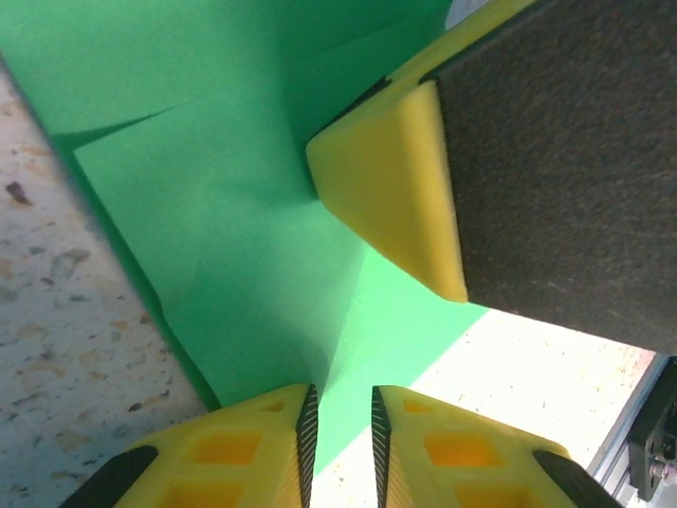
Measured from the camera, is point [353, 53] farther than point [461, 383]?
1. No
2. Yes
1.
Measured from the camera, is point [97, 132] farther than point [485, 360]?
1. No
2. Yes
1.
Measured from the camera, is point [126, 161] farther than point [300, 296]?
1. Yes
2. No
2.
